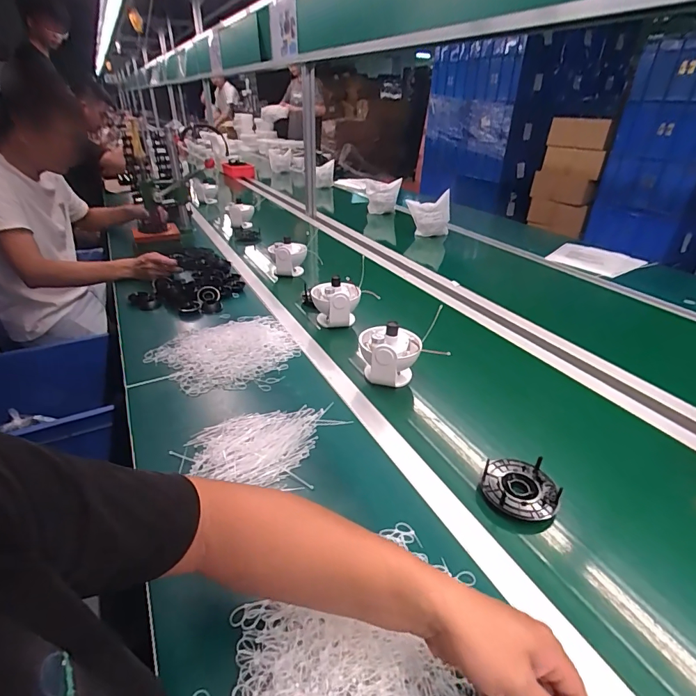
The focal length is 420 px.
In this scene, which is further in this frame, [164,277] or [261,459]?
[164,277]

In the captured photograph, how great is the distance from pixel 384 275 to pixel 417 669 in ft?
3.283

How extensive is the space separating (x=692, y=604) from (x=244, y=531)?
26.45 inches

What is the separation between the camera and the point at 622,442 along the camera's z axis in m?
0.740

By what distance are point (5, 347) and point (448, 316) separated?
1.340 m

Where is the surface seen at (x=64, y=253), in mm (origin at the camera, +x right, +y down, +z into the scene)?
(-911, -303, 1346)

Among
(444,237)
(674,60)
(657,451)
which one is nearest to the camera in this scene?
(657,451)

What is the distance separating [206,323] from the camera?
3.350ft

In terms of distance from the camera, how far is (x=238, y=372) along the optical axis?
0.807 metres

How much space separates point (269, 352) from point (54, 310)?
0.897 metres

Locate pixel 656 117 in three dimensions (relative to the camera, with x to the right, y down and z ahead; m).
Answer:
(1.490, -1.110, 2.024)

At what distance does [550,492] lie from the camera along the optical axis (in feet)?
1.833

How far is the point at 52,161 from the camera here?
3.750 feet

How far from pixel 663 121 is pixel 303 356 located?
7.401 feet

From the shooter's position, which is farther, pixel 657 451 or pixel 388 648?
pixel 657 451

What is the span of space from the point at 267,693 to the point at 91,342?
117.9 centimetres

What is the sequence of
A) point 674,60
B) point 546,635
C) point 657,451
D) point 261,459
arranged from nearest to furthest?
1. point 546,635
2. point 261,459
3. point 657,451
4. point 674,60

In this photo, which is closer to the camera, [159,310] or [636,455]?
[636,455]

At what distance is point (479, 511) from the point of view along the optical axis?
1.913 ft

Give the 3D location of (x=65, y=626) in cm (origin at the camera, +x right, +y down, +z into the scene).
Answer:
(-16.9, 16.7, 25.1)

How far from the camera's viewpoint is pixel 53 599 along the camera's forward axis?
0.244m

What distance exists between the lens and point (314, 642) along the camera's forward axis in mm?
391

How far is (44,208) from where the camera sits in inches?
47.23
